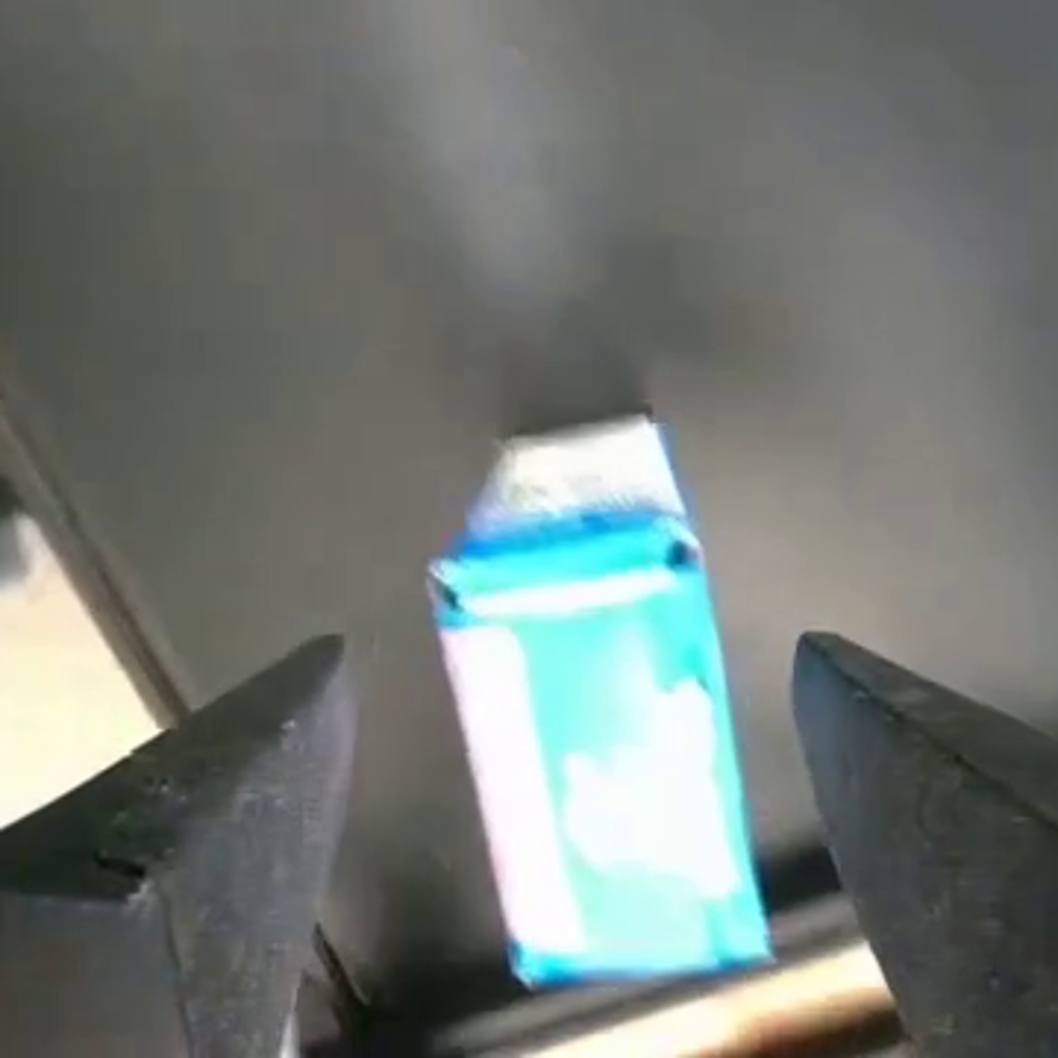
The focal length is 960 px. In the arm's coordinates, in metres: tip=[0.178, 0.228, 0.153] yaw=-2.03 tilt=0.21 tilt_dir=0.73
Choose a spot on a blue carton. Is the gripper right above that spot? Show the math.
Blue carton: pixel (574, 612)
Where the gripper would land: (623, 597)
Offset right in the picture ≈ -0.007 m
Offset up in the picture ≈ -0.002 m
Picture right, in the arm's axes = (cos(yaw), sin(yaw)) = (cos(-2.03), sin(-2.03)) = (-0.443, -0.896)
Picture up, in the arm's axes = (-sin(yaw), cos(yaw)) = (0.896, -0.443)
Move = offset right · picture right + offset up · picture up = -0.007 · (-0.443, -0.896) + (-0.002) · (0.896, -0.443) = (0.001, 0.007) m
New position = tip + move = (0.178, 0.228) + (0.001, 0.007) = (0.179, 0.235) m
Distance to move = √(0.001² + 0.007²) = 0.007 m
Lined up (within 0.02 m)? 0.007 < 0.02, so yes
